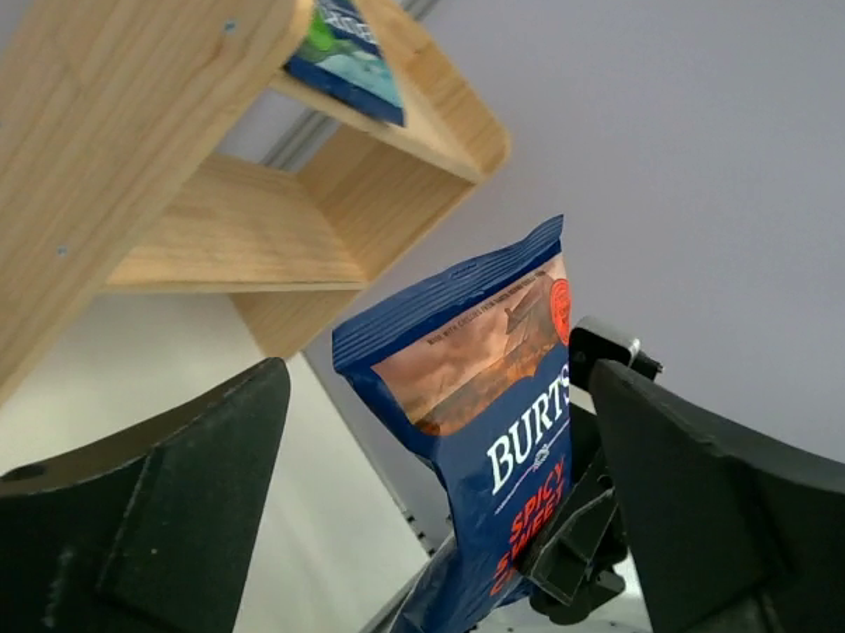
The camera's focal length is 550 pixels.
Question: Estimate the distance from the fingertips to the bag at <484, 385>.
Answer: About 3.7 centimeters.

